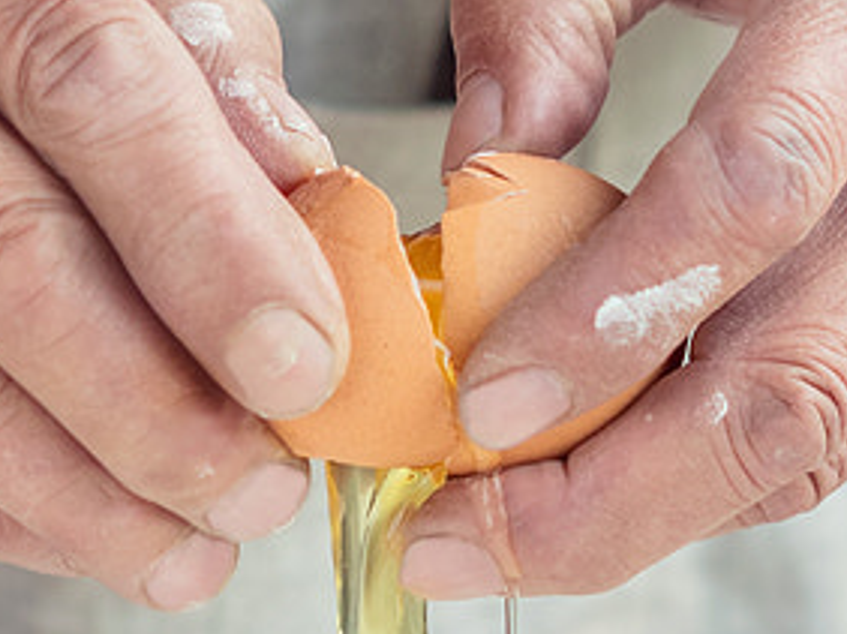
<question>Along the viewing direction, how far away is pixel 653,344?</question>
<answer>59.1 centimeters</answer>
<question>Find the distance between pixel 551,317 and the camera.</question>
<answer>58.8 centimeters</answer>
<question>Work out how far the brown egg seen at 440,307 is from the camera's viewpoint.</question>
<answer>59.8 centimeters</answer>
<question>Distance from camera to pixel 106,265: does it exceed 90 centimeters? Answer yes or no.</question>
<answer>no</answer>
<question>How far is pixel 163,383 from me, looking through this camera?</question>
<answer>58.8 centimeters</answer>
